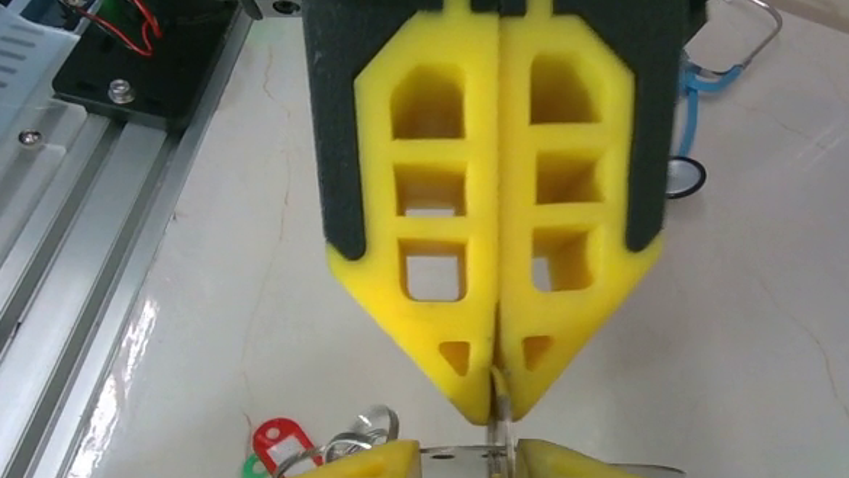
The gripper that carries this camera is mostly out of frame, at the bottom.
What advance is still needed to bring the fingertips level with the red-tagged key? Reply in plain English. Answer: Roughly 12.3 cm.
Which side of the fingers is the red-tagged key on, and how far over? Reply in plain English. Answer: Something like 8.4 cm left.
